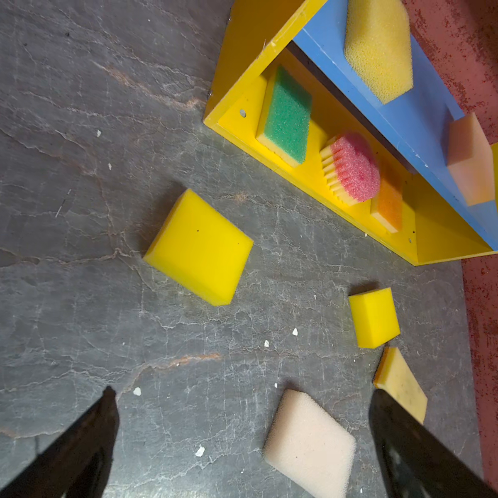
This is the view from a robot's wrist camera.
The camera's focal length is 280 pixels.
<question>For an arm entering from the right edge of the camera's view, which of the green-topped sponge at x=284, y=123 or the yellow sponge at x=198, y=251 is first in line?</question>
<answer>the green-topped sponge</answer>
<question>After turning the image 90 degrees clockwise, is the green-topped sponge at x=284, y=123 below or above the yellow sponge at x=198, y=251?</question>
<answer>below</answer>
<question>Would rotating the camera to the left push the pink round sponge at x=347, y=156 further from the centre of view?</question>
<answer>yes</answer>
<question>If a point cloud filter discards everything nearer than a cutoff distance, which of the yellow sponge at x=198, y=251 or the pink round sponge at x=347, y=156 could survive while the other is cut?</question>
<answer>the pink round sponge</answer>
